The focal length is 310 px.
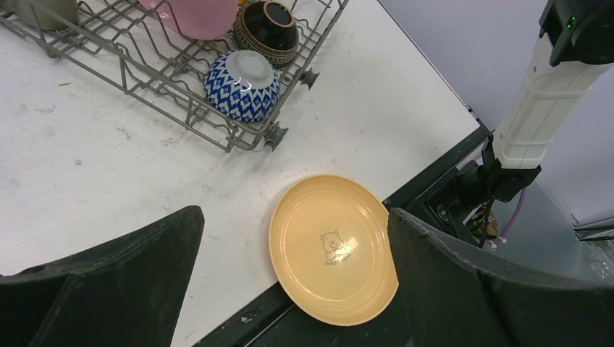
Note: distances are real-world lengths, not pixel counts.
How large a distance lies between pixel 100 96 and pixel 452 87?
781mm

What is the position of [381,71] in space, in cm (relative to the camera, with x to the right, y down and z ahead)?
(16.3, -22.6, 66.4)

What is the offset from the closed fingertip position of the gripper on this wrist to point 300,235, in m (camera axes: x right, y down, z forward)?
(-0.001, 0.061, 0.274)

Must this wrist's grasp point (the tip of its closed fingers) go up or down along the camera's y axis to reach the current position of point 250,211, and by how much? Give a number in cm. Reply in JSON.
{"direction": "down", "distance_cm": 2.8}

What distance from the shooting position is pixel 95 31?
16.69 inches

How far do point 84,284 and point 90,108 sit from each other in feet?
1.30

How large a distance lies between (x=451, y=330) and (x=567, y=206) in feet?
2.86

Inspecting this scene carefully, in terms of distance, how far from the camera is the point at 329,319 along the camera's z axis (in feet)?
1.23

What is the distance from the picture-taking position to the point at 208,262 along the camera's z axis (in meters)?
0.36

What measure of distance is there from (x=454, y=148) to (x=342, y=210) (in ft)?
1.11

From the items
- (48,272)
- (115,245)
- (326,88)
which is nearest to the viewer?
(48,272)

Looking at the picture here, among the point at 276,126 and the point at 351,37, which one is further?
the point at 351,37

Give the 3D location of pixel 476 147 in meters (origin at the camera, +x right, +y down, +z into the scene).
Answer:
(0.380, -0.067, 0.690)

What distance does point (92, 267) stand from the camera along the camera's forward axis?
7.6 cm

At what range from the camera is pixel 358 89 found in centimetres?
60.6

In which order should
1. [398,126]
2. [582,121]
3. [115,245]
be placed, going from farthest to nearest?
[582,121] → [398,126] → [115,245]

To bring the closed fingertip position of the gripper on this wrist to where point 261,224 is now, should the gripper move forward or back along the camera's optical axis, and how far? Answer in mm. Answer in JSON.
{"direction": "forward", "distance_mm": 260}

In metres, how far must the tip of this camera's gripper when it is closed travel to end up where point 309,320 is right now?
0.28

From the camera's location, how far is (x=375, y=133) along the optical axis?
1.876ft

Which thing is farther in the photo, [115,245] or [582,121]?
[582,121]

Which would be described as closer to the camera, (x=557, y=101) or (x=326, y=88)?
(x=557, y=101)

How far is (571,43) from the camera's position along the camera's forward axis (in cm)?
29.8

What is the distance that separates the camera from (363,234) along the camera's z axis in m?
0.46

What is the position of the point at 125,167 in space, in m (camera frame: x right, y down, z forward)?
(-0.214, -0.012, 0.370)

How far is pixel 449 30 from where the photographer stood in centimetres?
76.3

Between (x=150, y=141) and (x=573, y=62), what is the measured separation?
48.2cm

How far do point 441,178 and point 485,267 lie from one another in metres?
0.56
